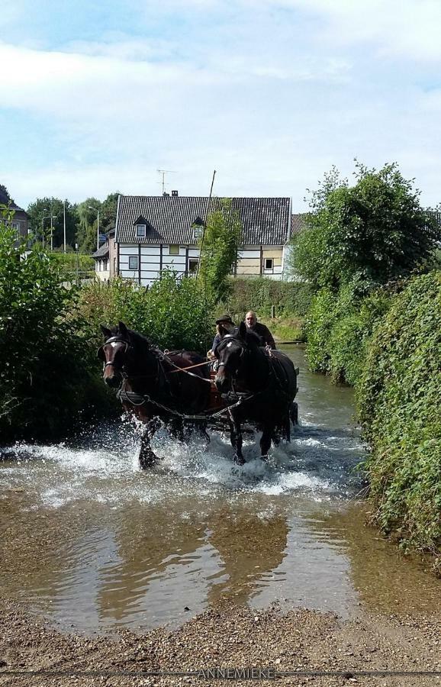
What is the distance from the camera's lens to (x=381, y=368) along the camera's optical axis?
877 cm

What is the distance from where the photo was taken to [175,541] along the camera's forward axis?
23.5 ft

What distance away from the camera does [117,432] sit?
12.4 m

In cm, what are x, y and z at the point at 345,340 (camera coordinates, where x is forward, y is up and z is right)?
(1841, 7, 338)

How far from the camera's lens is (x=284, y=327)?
117 ft

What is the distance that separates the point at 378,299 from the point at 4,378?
817cm

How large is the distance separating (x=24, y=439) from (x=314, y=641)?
768 centimetres

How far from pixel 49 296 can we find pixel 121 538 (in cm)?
556

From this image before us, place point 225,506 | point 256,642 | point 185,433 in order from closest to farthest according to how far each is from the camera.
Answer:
point 256,642, point 225,506, point 185,433

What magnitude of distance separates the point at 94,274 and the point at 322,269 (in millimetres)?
8449

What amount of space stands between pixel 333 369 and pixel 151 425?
10608mm

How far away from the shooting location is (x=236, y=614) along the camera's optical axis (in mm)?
5336

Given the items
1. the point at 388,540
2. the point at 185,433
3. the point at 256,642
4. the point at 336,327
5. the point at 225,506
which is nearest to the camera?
the point at 256,642

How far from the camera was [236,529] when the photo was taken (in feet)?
24.7

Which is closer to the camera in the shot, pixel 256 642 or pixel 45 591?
pixel 256 642

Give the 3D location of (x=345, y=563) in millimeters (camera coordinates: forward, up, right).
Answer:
(6523, -2111, 1196)

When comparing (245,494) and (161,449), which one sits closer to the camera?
(245,494)

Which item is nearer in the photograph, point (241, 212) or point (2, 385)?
point (2, 385)

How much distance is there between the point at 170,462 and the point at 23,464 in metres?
2.19

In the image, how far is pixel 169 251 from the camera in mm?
56750

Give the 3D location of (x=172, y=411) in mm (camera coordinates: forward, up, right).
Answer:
(9734, -977, -693)

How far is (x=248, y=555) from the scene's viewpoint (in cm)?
678

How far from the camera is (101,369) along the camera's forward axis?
44.1ft
